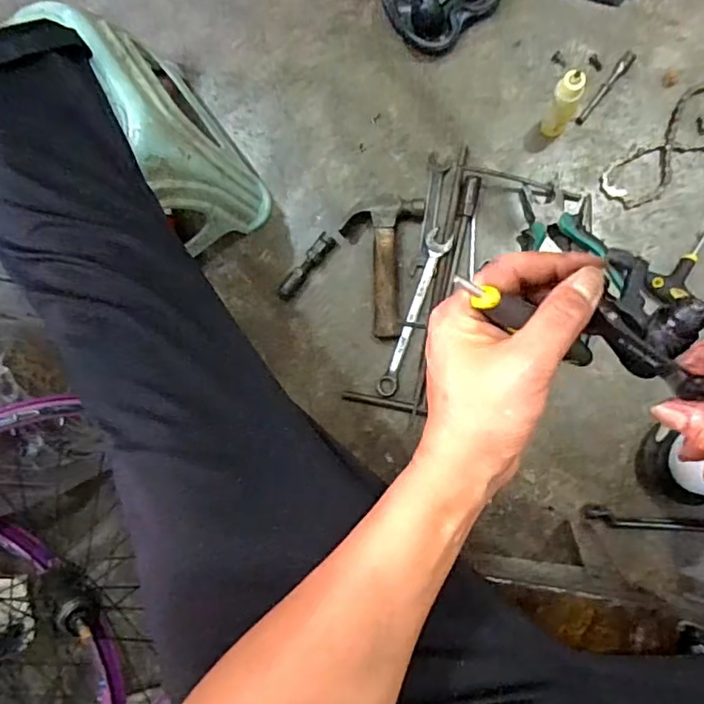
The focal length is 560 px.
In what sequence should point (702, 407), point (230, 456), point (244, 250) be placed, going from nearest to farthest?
point (702, 407) < point (230, 456) < point (244, 250)

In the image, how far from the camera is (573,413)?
0.66m

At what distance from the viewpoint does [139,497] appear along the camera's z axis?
0.37 metres

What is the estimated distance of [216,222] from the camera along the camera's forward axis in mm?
676

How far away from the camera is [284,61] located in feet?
2.46

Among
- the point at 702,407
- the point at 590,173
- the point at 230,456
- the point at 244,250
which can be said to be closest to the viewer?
the point at 702,407

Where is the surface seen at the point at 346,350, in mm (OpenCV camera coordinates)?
(-7, -1, 725)

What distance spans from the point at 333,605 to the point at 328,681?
0.03m

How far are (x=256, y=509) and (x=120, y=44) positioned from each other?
497 mm

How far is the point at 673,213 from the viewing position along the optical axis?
0.67 m

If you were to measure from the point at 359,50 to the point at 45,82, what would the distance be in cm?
39.9

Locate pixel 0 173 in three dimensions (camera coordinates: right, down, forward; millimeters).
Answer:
(-288, -147, 463)

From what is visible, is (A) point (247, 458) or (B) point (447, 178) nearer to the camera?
(A) point (247, 458)

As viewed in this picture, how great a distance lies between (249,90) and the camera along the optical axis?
755 mm

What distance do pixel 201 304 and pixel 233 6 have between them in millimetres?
528

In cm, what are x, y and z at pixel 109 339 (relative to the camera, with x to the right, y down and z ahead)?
(-18.3, -1.0, 42.6)

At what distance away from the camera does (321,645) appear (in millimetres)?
274

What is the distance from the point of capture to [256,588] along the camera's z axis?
385 mm

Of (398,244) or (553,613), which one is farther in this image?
(398,244)

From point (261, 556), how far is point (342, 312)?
39.6 cm

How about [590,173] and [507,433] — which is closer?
[507,433]

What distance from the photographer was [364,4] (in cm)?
73.8

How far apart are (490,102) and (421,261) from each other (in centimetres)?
21.6
